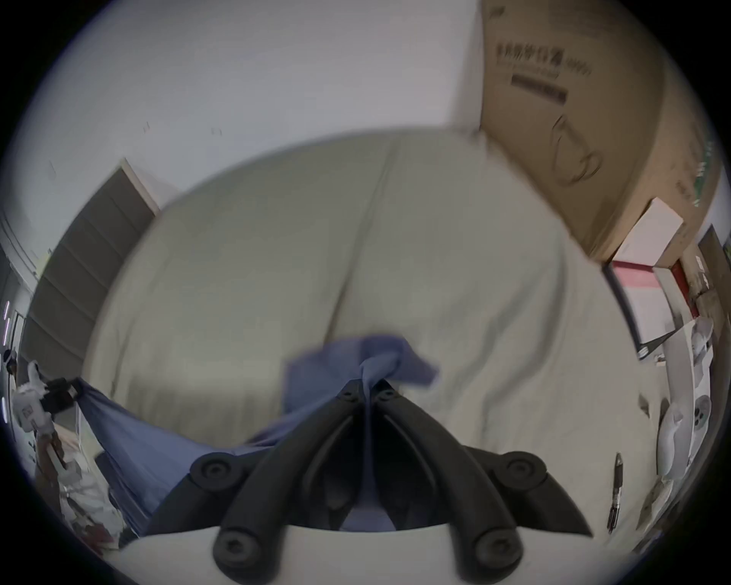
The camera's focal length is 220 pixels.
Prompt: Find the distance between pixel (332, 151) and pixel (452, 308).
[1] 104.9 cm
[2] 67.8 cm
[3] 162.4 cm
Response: 2

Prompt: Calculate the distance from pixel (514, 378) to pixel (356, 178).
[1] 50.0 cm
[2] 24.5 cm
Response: 1

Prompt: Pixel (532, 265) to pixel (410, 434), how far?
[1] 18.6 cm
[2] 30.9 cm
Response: 2

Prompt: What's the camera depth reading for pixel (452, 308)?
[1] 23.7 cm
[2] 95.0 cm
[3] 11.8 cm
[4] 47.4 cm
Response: 1

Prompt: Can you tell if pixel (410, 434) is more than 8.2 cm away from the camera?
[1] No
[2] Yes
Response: 1

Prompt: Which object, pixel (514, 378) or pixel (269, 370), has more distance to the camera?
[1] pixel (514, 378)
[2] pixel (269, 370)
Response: 2

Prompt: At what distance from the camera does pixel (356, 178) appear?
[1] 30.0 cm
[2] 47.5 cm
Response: 2

